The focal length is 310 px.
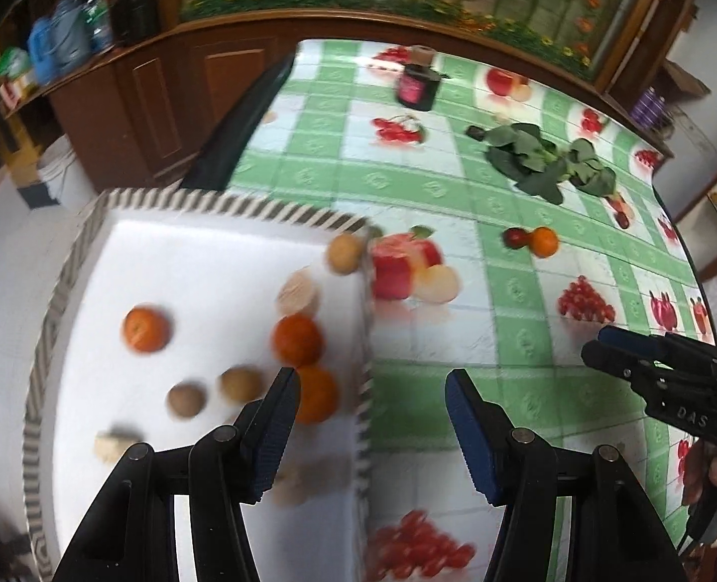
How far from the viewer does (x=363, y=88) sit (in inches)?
15.36

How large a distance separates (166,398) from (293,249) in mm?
140

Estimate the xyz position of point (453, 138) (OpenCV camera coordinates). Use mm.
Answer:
(118, -196, 348)

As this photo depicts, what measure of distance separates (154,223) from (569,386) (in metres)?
0.374

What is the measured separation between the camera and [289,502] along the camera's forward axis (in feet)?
0.445

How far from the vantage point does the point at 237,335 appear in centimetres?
19.2

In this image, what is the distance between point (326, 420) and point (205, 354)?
0.291 feet

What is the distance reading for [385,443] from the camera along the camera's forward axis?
0.180 meters

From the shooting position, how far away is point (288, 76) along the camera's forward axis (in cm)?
38.8

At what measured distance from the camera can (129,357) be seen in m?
0.165

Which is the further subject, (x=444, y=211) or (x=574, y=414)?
(x=444, y=211)

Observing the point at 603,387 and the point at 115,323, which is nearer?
the point at 115,323

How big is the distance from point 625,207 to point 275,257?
548 mm

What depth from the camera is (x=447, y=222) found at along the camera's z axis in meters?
0.274

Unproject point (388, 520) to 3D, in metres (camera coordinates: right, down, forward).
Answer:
(0.017, 0.143, 0.154)

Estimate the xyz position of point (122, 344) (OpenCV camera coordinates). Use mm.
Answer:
(-165, 35, 168)

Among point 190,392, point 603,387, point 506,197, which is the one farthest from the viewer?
point 506,197

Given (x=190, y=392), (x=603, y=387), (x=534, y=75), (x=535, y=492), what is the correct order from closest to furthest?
(x=535, y=492)
(x=190, y=392)
(x=603, y=387)
(x=534, y=75)

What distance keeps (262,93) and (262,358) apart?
1.189 feet

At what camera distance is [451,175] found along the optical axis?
0.308 metres

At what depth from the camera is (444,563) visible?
13.9 cm

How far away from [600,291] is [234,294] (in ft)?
1.170

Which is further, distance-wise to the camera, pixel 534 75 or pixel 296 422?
pixel 534 75
